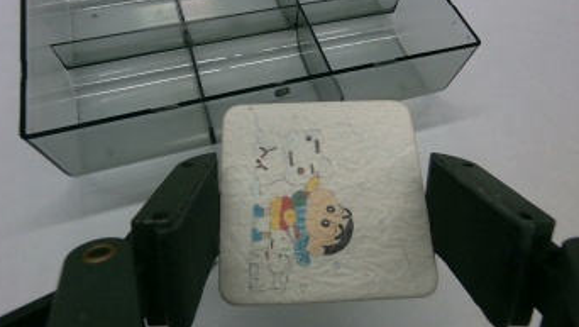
### Who is nearer to the camera, point 383,268 or point 437,73?
Point 383,268.

### I need to know: is point 344,216 nearer the camera than point 83,217 is?
Yep.

### Looking at this photo, would you say point 422,241 is nearer to the camera than point 574,83?
Yep.

